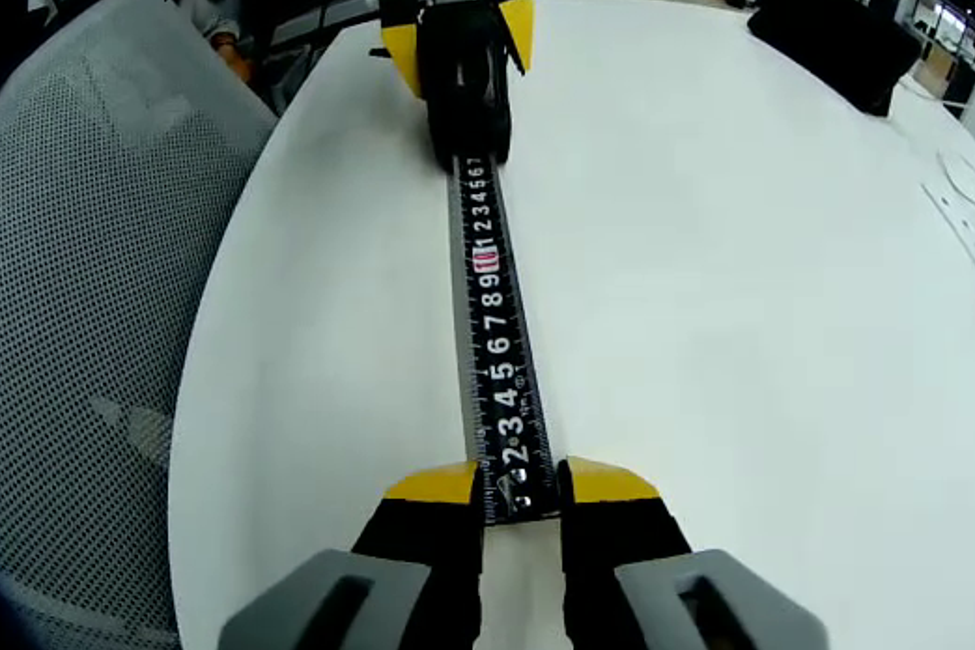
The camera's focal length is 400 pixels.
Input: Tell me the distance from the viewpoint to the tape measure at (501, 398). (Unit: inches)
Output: about 5.1 inches
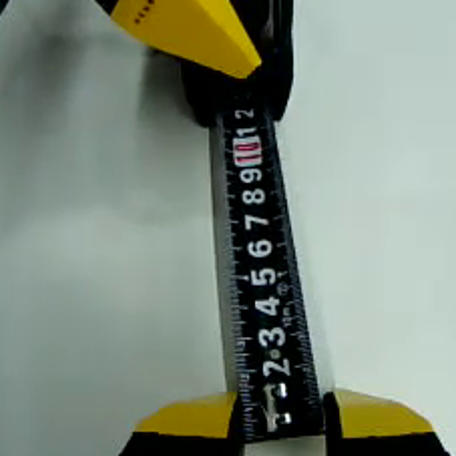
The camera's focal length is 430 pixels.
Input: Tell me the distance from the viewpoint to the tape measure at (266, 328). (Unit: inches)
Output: about 4.9 inches
